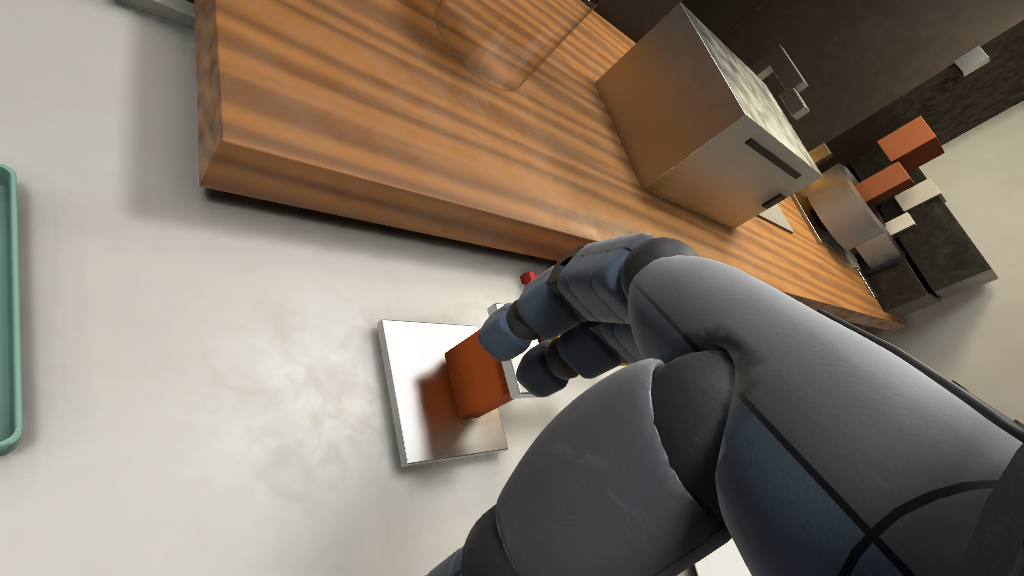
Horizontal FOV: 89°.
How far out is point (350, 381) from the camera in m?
0.541

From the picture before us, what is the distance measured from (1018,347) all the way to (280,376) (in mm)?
3006

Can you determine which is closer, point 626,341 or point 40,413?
point 626,341

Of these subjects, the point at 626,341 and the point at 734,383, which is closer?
the point at 734,383

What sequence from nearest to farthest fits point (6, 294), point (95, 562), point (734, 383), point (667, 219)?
point (734, 383)
point (95, 562)
point (6, 294)
point (667, 219)

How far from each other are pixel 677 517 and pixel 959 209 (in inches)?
126.10

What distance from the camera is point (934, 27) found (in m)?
1.994

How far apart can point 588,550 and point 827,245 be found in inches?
92.68

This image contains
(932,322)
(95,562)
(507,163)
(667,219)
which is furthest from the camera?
(932,322)

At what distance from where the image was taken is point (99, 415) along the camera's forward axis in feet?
1.284

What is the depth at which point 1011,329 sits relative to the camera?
2.302m

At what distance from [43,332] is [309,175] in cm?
24.6

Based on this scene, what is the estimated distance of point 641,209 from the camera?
39.88 inches

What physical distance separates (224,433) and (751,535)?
0.478 m

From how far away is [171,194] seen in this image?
510mm

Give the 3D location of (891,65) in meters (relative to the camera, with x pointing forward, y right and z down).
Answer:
(2.082, 1.501, -0.880)

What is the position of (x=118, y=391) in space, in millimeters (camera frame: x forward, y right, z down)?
(406, -304, 80)

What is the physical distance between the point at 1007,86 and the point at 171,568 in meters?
3.124

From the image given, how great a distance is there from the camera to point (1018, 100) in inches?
91.95

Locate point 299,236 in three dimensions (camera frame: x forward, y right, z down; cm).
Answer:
(58.5, -23.6, -5.7)

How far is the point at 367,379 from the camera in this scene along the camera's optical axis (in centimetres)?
55.6

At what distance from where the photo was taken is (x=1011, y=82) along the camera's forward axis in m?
2.178
